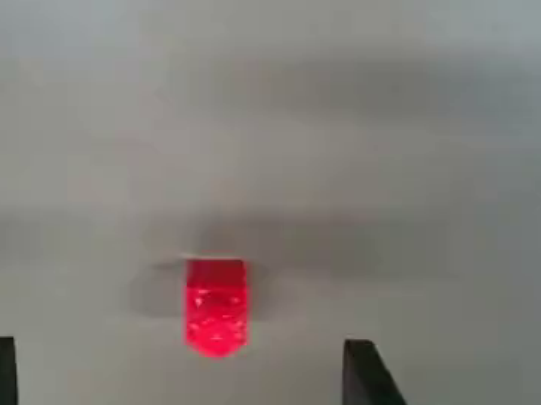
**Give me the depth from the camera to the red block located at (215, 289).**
I'd estimate 28.2 cm.

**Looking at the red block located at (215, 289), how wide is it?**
3.0 cm wide.

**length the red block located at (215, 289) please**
5.1 cm end to end.

